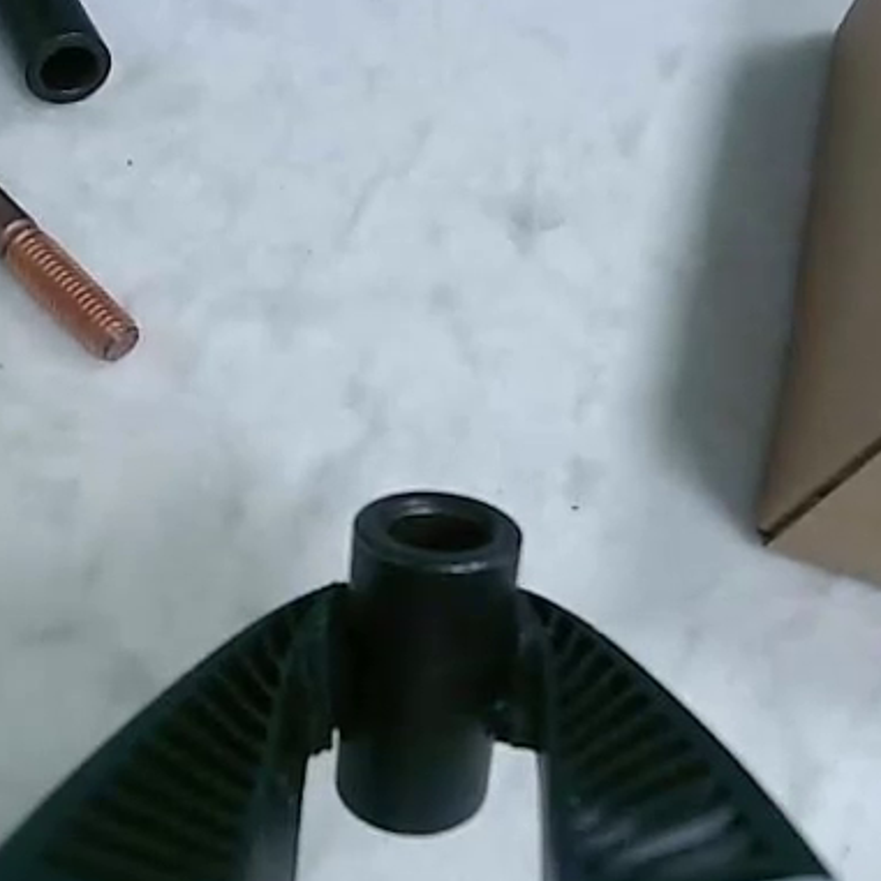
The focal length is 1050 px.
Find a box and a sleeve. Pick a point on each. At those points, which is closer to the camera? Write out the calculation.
Box: pixel (845, 260), depth ≈ 19.9 cm
Sleeve: pixel (431, 687), depth ≈ 12.1 cm
Compare the depths: 12.1 < 19.9
Answer: sleeve
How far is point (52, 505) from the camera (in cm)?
18.2
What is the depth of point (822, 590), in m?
0.191
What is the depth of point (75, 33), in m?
0.208
